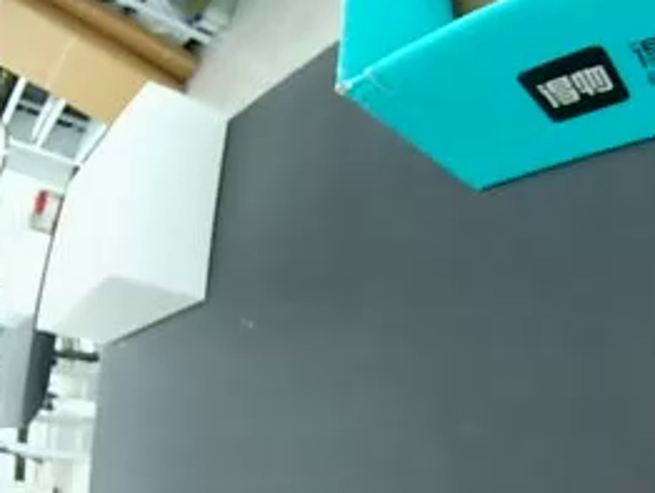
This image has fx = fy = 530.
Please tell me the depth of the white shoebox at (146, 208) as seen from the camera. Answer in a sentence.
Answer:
Looking through the camera, the white shoebox at (146, 208) is about 65.9 cm away.
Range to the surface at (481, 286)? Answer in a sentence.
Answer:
The surface at (481, 286) sits 38.4 cm from the camera.
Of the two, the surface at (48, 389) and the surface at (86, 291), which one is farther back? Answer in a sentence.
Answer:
Of the surface at (48, 389) and the surface at (86, 291), the one sitting further away is the surface at (48, 389).
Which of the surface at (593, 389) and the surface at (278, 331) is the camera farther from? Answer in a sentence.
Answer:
From the camera's viewpoint, the farther of the surface at (593, 389) and the surface at (278, 331) is the surface at (278, 331).
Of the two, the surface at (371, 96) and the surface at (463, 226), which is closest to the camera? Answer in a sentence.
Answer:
The surface at (371, 96) and the surface at (463, 226) differ in depth, and the closer of them is the surface at (371, 96).
